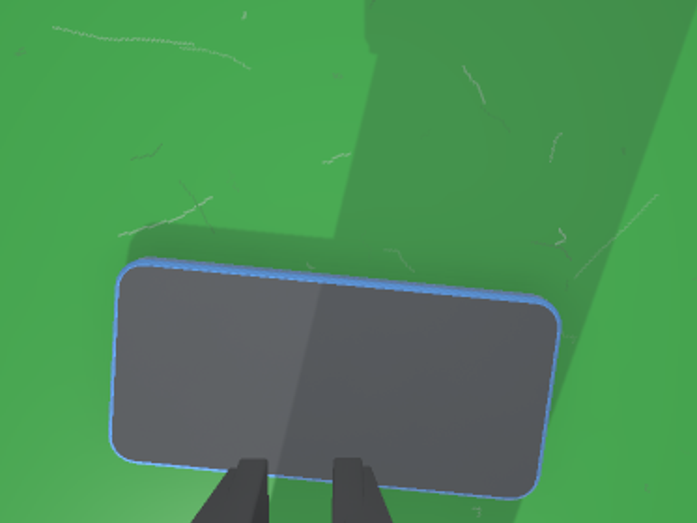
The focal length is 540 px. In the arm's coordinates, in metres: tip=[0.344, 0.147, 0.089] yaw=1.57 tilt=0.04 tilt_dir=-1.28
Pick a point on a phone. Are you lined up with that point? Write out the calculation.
Phone: at (331, 376)
Spot straight below the gripper: (320, 389)
Error right in the picture: about 0.004 m
Error up in the picture: about 0.005 m
Picture right, in the arm's axes = (cos(yaw), sin(yaw)) = (cos(1.57), sin(1.57)) = (0.001, 1.000)
Picture up, in the arm's axes = (-sin(yaw), cos(yaw)) = (-1.000, 0.001)
Move = error right * picture right + error up * picture up = 0.004 * (0.001, 1.000) + 0.005 * (-1.000, 0.001) = (-0.005, 0.004) m
New position = tip + move = (0.344, 0.147) + (-0.005, 0.004) = (0.339, 0.151) m
Length of the move = sqrt((-0.005)^2 + 0.004^2) = 0.006 m
Lined up (within 0.02 m)? 0.006 < 0.02, so yes
